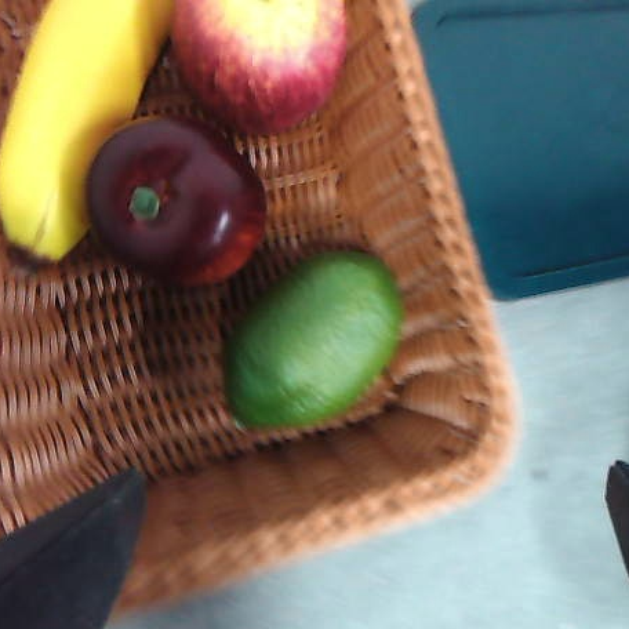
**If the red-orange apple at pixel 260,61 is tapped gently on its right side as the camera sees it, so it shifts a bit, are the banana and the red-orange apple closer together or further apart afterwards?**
closer together

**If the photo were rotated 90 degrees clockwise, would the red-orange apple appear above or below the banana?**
below

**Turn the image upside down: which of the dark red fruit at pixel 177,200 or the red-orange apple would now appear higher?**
the dark red fruit

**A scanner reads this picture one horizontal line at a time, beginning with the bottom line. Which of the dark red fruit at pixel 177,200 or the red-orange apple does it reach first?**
the dark red fruit

